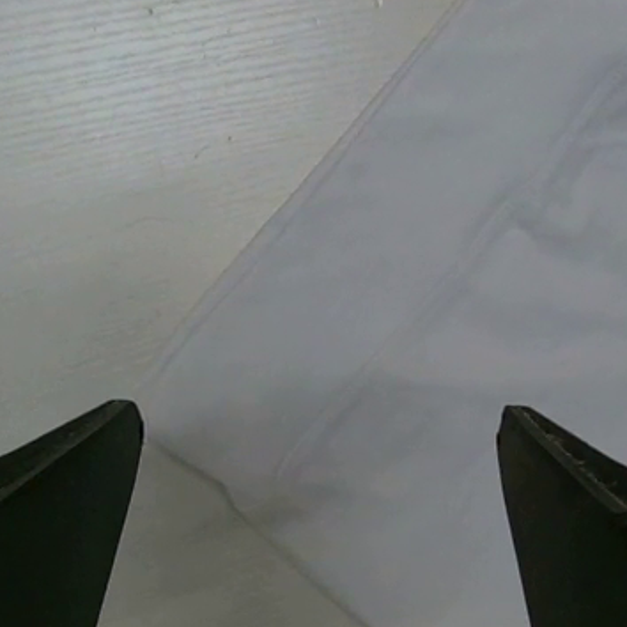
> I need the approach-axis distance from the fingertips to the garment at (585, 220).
16.0 centimeters
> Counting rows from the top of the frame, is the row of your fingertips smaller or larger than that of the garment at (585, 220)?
Larger
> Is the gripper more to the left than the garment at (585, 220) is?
Yep
